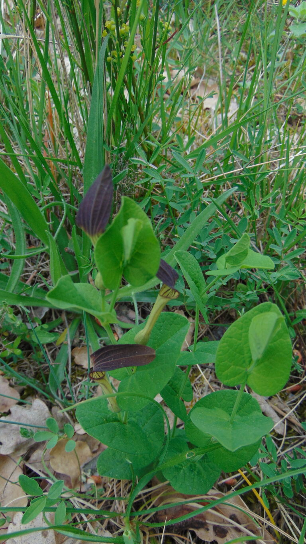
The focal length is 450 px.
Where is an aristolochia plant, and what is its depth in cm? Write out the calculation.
Position in the image: (161, 356)
Endpoints: (106, 166), (213, 481)
Size in the image = sqrt((213 - 106)^2 + (481 - 166)^2) = 333 px
True size ≈ 14.0 cm
Depth = focal length * true size / size in the image = 450 * 14.0 / 333 = 18.9 cm
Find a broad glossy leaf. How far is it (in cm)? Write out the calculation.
Position in the image: (242, 359)
Endpoints: (252, 388), (259, 304)
Size in the image = sqrt((259 - 252)^2 + (388 - 304)^2) = 84 px
True size ≈ 3.4 cm
Depth = focal length * true size / size in the image = 450 * 3.4 / 84 = 18.2 cm
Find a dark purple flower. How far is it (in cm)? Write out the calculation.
Position in the image: (96, 206)
Endpoints: (88, 235), (108, 165)
Size in the image = sqrt((108 - 88)^2 + (235 - 165)^2) = 73 px
True size ≈ 2.5 cm
Depth = focal length * true size / size in the image = 450 * 2.5 / 73 = 15.4 cm
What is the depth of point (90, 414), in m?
0.22
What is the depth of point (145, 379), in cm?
19.5
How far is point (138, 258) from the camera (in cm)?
15.7
